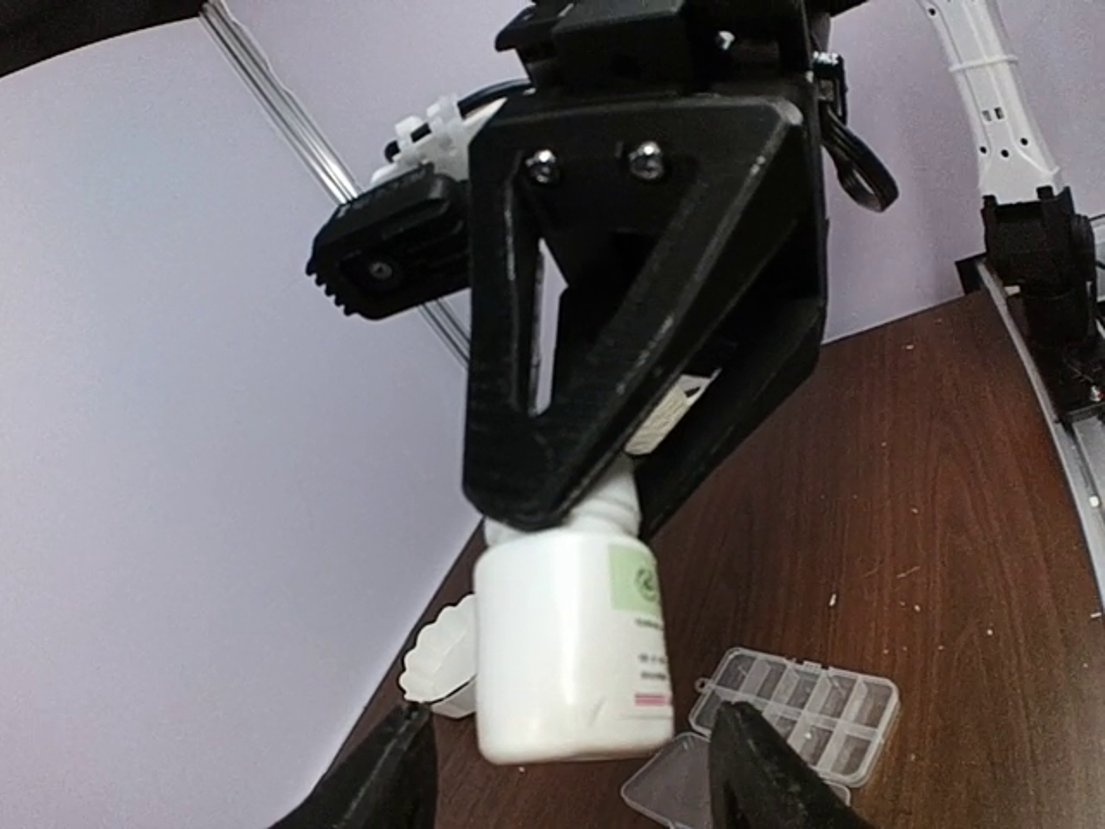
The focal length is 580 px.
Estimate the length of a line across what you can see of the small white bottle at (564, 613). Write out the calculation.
Physical size ~ 2.7 cm
Edges: (477, 622), (659, 605)
Size in pixels = sqrt((659 - 477)**2 + (622 - 605)**2) = 183 px
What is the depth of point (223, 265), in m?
0.66
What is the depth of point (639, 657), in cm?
7.5
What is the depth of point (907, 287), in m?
0.61
